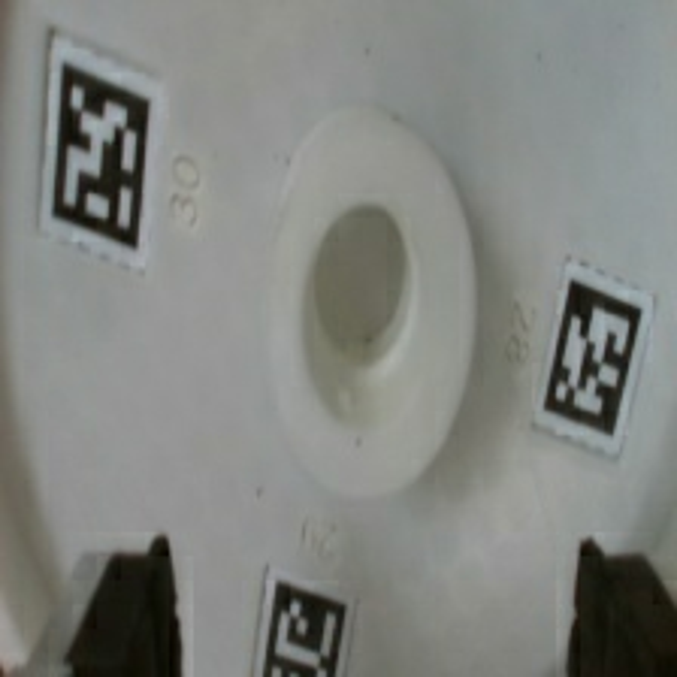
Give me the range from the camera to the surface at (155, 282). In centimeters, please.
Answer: I'd estimate 11.8 cm.
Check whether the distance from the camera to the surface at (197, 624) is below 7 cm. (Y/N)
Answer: N
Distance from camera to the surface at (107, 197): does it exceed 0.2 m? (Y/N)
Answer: N
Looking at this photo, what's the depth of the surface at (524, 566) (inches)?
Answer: Estimated at 5.3 in.
